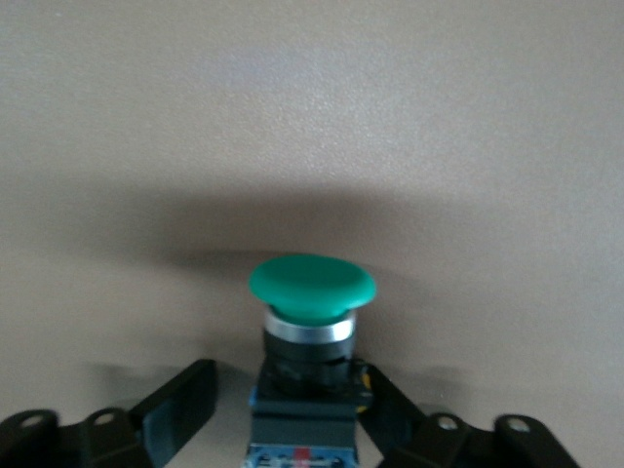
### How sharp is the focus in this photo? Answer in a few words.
Soft and slightly blurry

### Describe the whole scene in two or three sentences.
A push button with a rounded green top, a silver ring and a dark body sits between the two black fingers of a gripper at the bottom of the photo. Behind it is a plain greyish-beige surface with soft shadows across it. No other separate objects are visible.

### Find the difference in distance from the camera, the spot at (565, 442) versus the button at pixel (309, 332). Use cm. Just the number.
3.7

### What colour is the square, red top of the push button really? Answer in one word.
Green

